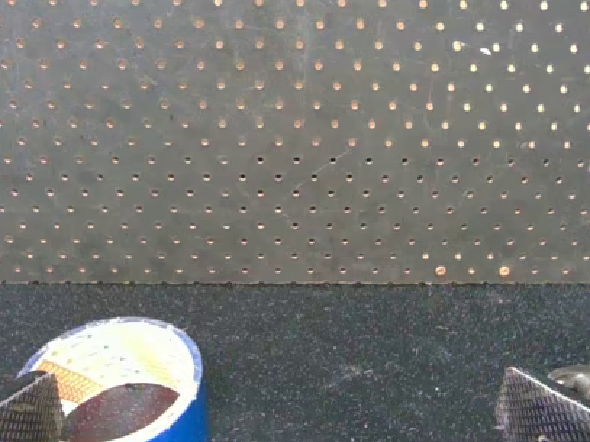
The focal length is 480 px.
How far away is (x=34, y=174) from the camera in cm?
33.8

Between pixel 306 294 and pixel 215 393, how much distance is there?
4.46 inches

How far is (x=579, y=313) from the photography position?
359mm

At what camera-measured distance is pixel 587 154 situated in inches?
13.56

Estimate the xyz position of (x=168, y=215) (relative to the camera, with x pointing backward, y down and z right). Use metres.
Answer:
(-0.354, -0.004, -0.095)

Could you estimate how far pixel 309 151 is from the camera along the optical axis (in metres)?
0.337

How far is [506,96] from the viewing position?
0.326 metres

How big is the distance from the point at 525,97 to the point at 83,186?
316 mm

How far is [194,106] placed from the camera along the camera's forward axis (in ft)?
1.052

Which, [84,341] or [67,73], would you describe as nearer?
[84,341]

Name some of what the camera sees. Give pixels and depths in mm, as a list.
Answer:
- tape roll (123, 393): 283 mm

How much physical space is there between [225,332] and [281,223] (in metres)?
0.090

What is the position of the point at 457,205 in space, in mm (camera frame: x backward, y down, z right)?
(-358, -12, 121)

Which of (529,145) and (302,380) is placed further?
(529,145)

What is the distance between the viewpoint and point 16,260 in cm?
36.6

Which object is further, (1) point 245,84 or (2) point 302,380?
(1) point 245,84

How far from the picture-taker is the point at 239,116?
32.5 centimetres

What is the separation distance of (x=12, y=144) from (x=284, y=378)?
0.248 m
